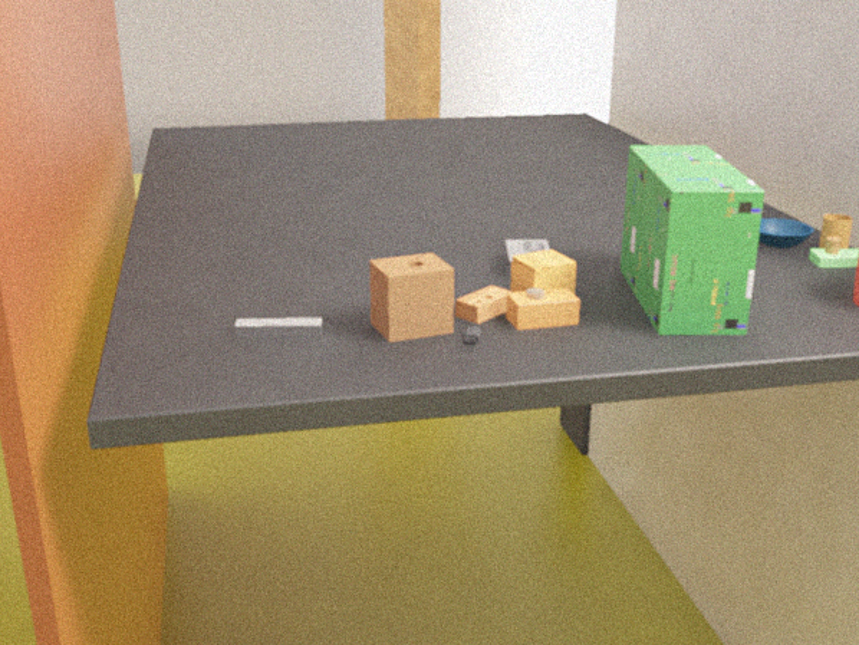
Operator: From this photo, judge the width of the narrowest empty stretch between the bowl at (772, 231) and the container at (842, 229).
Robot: 1.0 centimeters
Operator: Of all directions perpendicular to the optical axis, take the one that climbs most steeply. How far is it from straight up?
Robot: 21 deg
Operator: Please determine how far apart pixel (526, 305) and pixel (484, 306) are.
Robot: 4.9 centimeters
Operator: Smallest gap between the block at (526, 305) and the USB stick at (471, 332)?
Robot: 4.0 centimeters
